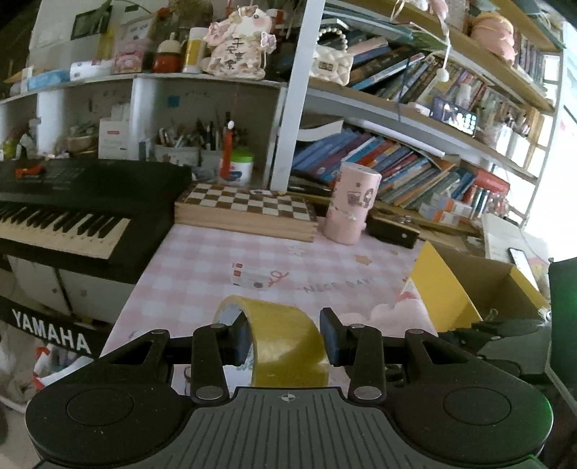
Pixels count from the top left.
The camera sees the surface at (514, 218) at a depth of 31.0 inches.
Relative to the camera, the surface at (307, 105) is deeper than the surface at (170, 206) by 10.6 inches.
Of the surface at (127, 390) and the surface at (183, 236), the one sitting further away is the surface at (183, 236).
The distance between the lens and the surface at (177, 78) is 23.9 inches.
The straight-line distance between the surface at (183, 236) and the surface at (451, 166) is 30.5 inches.
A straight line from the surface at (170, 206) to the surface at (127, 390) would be 19.6 inches long.
